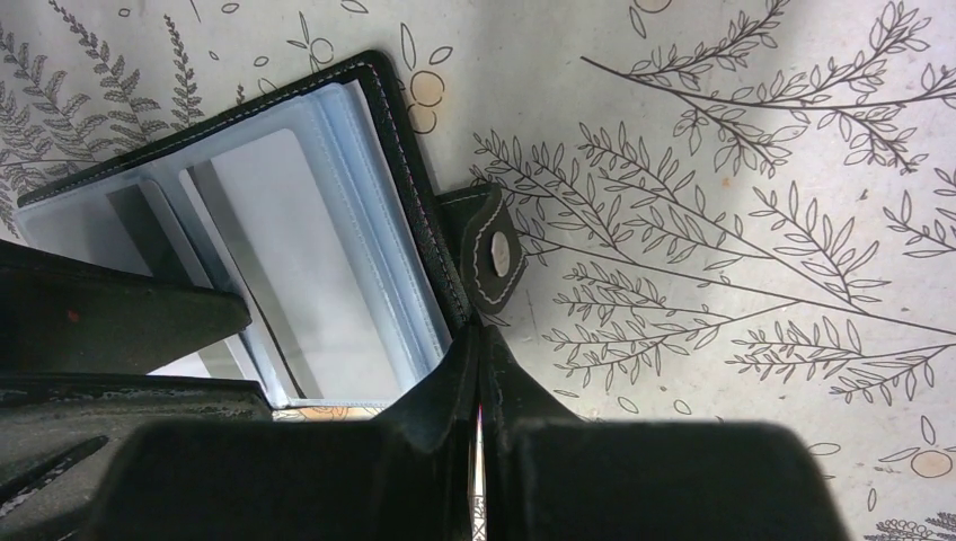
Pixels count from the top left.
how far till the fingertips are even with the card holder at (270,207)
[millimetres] 25 millimeters
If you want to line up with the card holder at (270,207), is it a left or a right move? left
